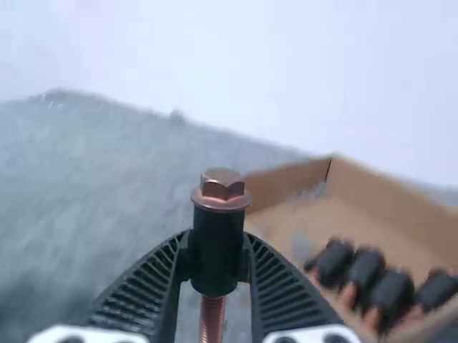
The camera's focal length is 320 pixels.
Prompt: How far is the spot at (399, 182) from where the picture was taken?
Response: Close to 10.9 inches.

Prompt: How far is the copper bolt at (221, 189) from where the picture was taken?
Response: Close to 4.2 inches.

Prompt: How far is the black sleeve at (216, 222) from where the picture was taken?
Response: Close to 4.3 inches.

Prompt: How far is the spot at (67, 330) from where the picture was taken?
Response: Close to 2.8 inches.

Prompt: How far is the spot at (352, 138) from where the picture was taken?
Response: Close to 16.4 inches.

